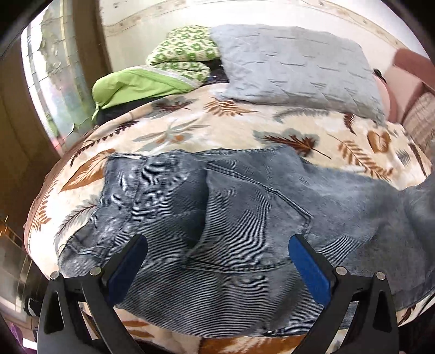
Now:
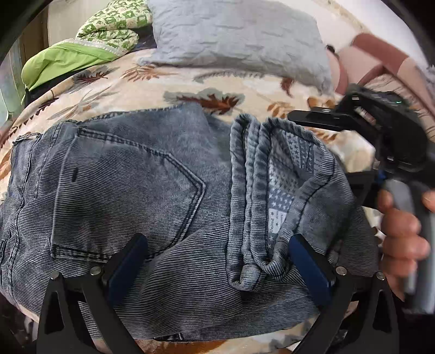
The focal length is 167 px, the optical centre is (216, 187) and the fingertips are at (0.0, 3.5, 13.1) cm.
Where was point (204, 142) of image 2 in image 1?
[305, 182]
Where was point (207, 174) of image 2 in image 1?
[313, 209]
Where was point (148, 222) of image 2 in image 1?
[269, 242]
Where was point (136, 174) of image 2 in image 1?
[258, 205]
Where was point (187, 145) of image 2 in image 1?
[294, 185]
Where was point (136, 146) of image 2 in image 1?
[254, 183]
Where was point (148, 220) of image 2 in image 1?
[268, 240]
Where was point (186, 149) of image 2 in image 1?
[293, 189]
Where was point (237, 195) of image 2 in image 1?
[336, 225]
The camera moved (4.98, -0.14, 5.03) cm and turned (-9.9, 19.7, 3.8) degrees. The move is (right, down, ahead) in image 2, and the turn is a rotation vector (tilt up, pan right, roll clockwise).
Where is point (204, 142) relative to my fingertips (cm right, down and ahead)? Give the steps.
Match in image 1: (305, 182)
Lens distortion: too large to triangulate
Estimated depth ≈ 15.8 cm
Right of the camera ≈ -1.2 cm
Down from the camera ≈ -4.4 cm
Offset = (right, down, depth) - fingertips = (-1.2, -4.4, 15.8) - (0.0, 3.5, 13.1) = (-1.2, -7.9, 2.7) cm
Between the fingers? no
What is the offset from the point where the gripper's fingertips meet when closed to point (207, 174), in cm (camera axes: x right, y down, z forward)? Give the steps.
Match in image 1: (313, 209)
Lens distortion: too large to triangulate
Estimated depth ≈ 13.6 cm
Right of the camera = (x - centre x) × depth / focal length = (207 - 216) × 13.6 / 167 = -0.7 cm
Down from the camera = (y - centre y) × depth / focal length = (174 - 187) × 13.6 / 167 = -1.1 cm
Offset = (right, down, depth) - fingertips = (-0.7, -1.1, 13.6) - (0.0, 3.5, 13.1) = (-0.7, -4.6, 0.5) cm
Between the fingers? no
